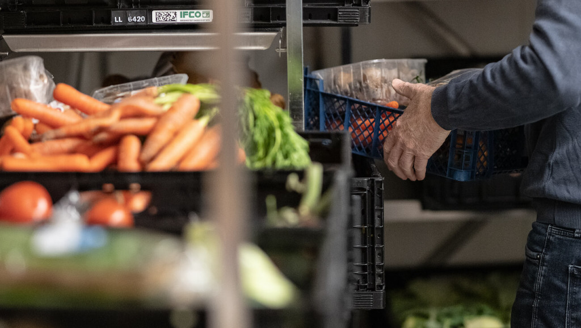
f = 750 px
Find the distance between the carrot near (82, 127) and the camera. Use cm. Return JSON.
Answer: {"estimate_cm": 110.6}
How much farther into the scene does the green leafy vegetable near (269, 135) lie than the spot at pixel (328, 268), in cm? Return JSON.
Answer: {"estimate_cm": 32.6}
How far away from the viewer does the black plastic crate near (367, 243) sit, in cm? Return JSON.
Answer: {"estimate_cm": 118.9}
